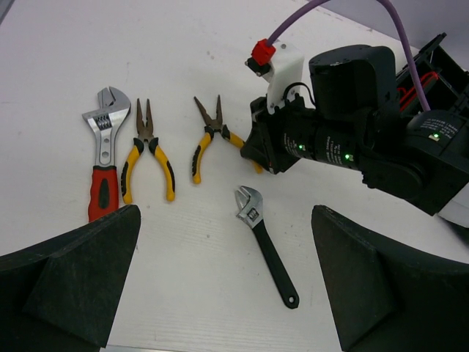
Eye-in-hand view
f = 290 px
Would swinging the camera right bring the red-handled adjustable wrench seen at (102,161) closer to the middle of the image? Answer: no
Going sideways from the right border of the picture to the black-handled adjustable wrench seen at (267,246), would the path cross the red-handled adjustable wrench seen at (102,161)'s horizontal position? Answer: no
